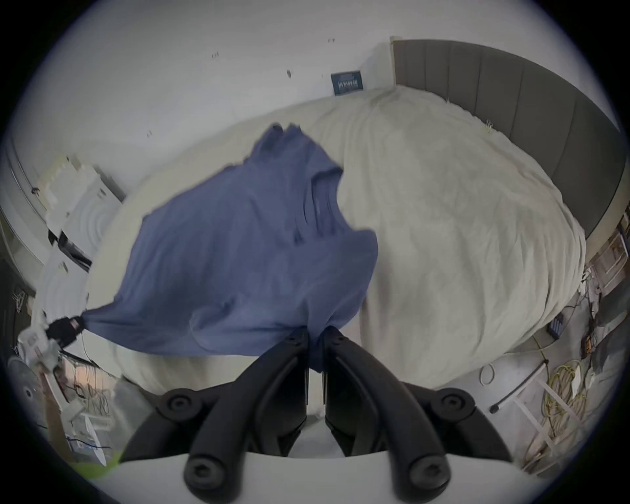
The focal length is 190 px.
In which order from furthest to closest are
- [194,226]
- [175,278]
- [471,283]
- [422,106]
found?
1. [422,106]
2. [194,226]
3. [175,278]
4. [471,283]

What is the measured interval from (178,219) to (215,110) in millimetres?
888

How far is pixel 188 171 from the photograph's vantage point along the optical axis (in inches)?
22.87

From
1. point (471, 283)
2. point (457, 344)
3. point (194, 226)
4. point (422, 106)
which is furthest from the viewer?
point (422, 106)

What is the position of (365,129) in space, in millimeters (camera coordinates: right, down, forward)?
(126, -305, 389)

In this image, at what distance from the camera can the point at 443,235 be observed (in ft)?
0.70

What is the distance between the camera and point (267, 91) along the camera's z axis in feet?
2.53

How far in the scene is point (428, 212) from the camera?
23.8cm

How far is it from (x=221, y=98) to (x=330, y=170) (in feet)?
3.33

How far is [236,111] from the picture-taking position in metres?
0.83

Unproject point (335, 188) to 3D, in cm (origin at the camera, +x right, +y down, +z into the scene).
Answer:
(3.5, -10.7, 30.1)

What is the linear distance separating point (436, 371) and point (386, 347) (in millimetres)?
73

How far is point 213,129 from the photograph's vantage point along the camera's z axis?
87.8 centimetres

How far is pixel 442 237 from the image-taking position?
0.21 meters

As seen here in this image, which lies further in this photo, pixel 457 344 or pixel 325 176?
pixel 325 176

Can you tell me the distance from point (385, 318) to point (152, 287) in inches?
17.07

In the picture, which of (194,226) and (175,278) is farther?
(194,226)

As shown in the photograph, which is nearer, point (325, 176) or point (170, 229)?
point (325, 176)

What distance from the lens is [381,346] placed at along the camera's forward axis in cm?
17.3

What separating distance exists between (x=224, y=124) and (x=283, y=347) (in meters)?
1.26

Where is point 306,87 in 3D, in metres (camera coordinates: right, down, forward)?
(-0.045, -0.929, 0.782)

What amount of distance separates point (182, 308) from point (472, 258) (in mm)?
449

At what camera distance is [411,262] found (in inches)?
8.25
